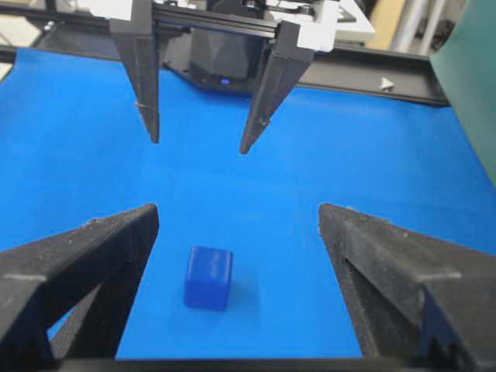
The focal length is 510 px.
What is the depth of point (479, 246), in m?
0.562
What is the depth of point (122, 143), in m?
0.608
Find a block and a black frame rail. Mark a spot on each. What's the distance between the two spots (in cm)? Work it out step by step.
Block: pixel (208, 278), depth ≈ 42.2 cm
Black frame rail: pixel (356, 76), depth ≈ 82.4 cm
Difference in the image plane ≈ 33.8 cm
Depth difference = 82.4 − 42.2 = 40.2 cm
Straight-line distance = √(difference in the image plane² + depth difference²) = √(33.8² + 40.2²) = 52.5 cm
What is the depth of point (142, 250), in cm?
14.4
